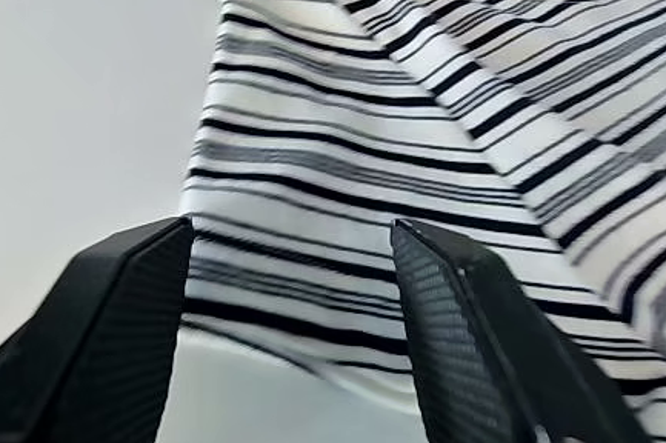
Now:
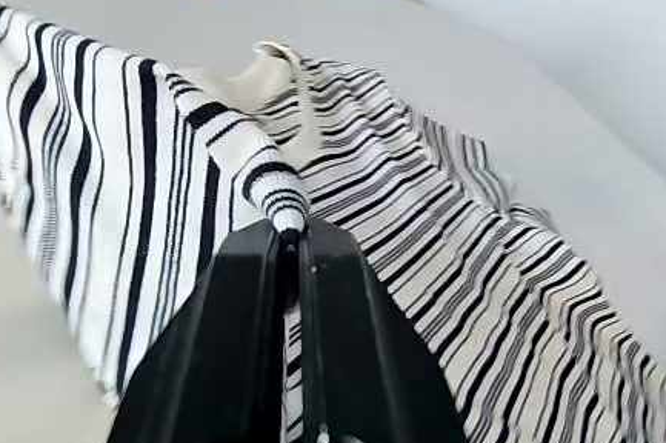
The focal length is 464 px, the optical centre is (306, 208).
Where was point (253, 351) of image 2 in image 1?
on the gripper
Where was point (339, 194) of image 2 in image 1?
[663, 12]
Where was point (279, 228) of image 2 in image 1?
moved
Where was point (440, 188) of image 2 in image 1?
out of view
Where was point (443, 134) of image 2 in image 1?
out of view
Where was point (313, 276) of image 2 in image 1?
on the gripper
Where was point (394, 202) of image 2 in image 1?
out of view
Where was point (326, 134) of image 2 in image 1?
out of view
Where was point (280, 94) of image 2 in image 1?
out of view
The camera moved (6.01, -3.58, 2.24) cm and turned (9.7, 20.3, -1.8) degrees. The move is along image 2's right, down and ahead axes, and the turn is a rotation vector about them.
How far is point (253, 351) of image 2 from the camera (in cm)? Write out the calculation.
In image 1: it moves with the camera, so can't triangulate
Depth by eye ≈ 6.0 cm
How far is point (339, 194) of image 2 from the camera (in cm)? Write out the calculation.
In image 1: (663, 12)
Lens distortion: small
Corrected for the turn = (663, 12) rotated by (-9.7, -20.3, 1.8) degrees = (444, 130)
Shift in x = 444 − 339 = 105 px
Pixels from centre = 444 − 306 = 138 px
Depth = (focal length × move right − pixels from centre × move ahead) ÷ shift = (464 × 6.01 − 138 × 2.24) ÷ 105 = (2788.64 − 309.12) ÷ 105 = 2479.52 ÷ 105 = 23.6 cm
